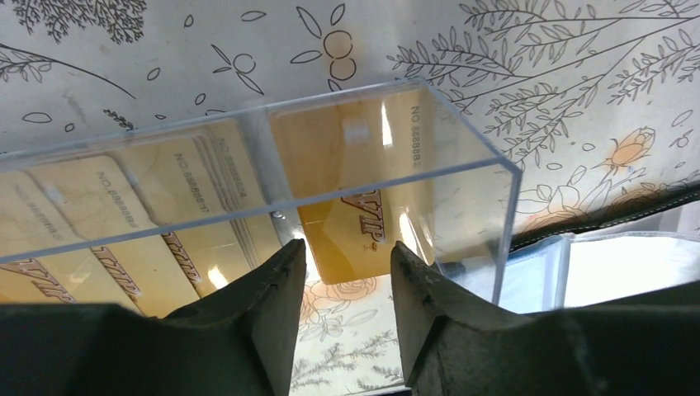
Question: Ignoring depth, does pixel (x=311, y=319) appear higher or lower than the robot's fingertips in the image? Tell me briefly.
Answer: Pixel (x=311, y=319) is lower in the image.

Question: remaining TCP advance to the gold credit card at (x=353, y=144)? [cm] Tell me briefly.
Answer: Roughly 1.7 cm.

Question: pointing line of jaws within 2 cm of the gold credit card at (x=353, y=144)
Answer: no

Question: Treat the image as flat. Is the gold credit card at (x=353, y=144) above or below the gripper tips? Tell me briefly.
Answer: The gold credit card at (x=353, y=144) appears above the gripper tips in the image.

